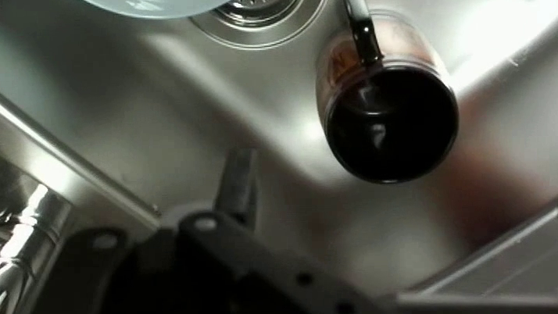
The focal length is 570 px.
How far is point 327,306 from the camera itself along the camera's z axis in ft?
0.290

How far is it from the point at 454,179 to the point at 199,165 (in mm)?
214

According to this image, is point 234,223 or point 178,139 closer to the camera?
point 234,223

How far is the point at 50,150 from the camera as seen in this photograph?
0.299 metres

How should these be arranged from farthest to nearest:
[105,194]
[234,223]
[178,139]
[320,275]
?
[178,139], [105,194], [234,223], [320,275]

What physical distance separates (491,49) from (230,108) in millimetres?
215

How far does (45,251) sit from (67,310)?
0.957 feet

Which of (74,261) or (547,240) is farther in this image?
(547,240)

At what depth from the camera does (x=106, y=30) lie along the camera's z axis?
1.449 feet

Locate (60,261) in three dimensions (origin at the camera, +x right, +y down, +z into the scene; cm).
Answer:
(-3.9, 1.8, 10.5)

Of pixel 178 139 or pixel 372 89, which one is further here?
pixel 178 139

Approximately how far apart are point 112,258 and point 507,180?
0.382 meters

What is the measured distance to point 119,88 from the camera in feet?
1.524

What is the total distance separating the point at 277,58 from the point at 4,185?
0.215 meters

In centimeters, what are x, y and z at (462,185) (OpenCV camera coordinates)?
(14.5, 2.2, 45.2)

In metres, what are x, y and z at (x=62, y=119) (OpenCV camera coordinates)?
(-0.122, -0.021, 0.325)

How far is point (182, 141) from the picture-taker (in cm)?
48.8

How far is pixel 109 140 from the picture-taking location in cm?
48.1

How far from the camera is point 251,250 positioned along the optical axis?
0.356ft

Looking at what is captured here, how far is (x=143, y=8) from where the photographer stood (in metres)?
0.378

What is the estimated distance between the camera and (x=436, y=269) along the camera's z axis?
397 mm

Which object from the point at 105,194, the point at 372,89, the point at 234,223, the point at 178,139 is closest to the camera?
the point at 234,223

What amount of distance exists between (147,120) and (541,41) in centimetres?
32.4
